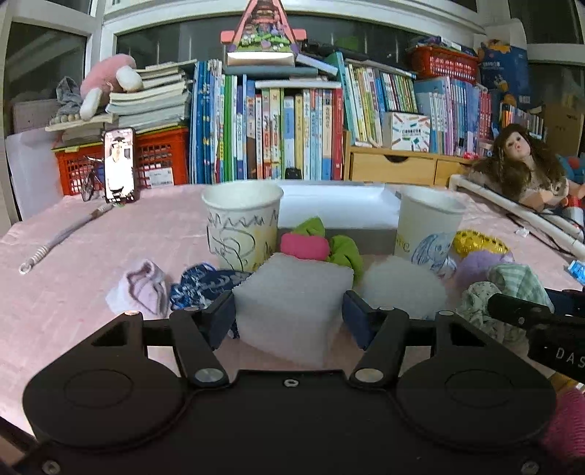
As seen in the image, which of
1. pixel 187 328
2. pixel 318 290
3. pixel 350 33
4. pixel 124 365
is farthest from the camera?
pixel 350 33

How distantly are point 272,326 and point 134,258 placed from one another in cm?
24.7

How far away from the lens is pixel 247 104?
0.578m

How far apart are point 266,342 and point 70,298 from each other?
0.235 m

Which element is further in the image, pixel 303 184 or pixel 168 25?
pixel 168 25

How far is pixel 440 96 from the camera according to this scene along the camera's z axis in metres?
0.589

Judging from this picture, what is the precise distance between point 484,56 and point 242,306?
0.992 meters

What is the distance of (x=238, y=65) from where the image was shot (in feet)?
1.793

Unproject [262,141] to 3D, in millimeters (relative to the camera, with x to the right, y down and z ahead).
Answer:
(-68, -211, 623)

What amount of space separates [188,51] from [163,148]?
0.457m

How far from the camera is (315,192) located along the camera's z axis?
0.518 metres

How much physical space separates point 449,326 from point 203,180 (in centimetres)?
61.3

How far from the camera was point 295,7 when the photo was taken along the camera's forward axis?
24.13 inches

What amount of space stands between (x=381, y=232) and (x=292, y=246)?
13.3 centimetres

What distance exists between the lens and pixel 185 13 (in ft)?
1.934

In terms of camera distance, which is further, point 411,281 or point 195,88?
point 195,88

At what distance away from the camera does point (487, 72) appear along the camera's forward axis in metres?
0.602

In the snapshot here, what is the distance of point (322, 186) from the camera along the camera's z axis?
1.690ft

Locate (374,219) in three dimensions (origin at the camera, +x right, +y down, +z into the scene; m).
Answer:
(0.134, -0.018, 0.423)

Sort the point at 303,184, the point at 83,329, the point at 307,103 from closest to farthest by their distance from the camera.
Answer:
1. the point at 83,329
2. the point at 303,184
3. the point at 307,103

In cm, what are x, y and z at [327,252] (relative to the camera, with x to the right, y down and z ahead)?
(3.0, 1.8, 22.6)

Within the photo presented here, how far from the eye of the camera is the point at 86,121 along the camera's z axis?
447 millimetres

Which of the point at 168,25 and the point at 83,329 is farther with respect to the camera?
the point at 168,25
